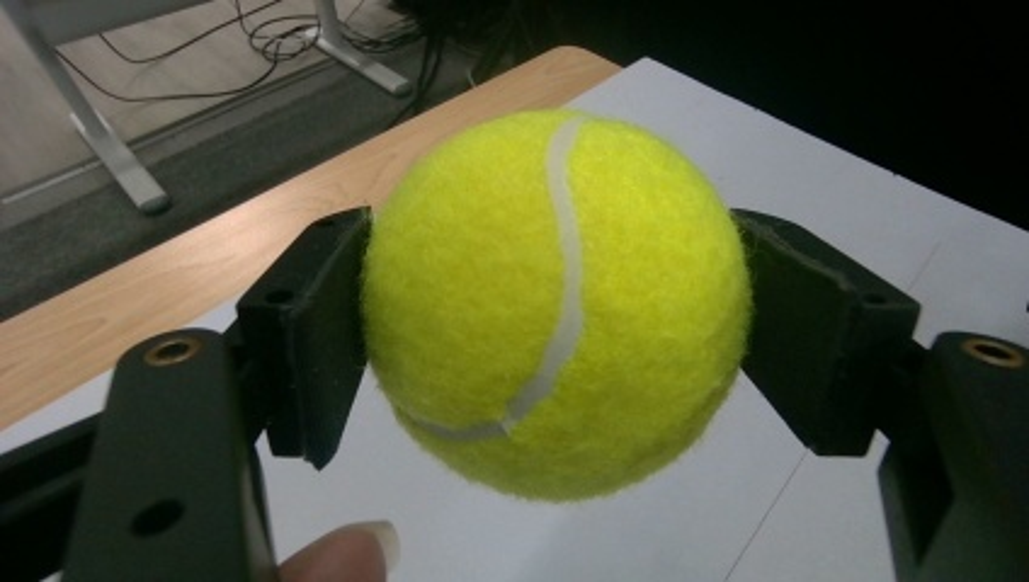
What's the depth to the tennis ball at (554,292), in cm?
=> 7.8
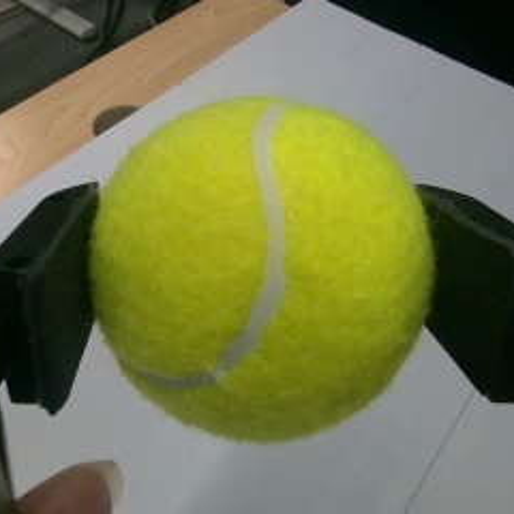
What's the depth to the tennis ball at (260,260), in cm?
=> 7.8
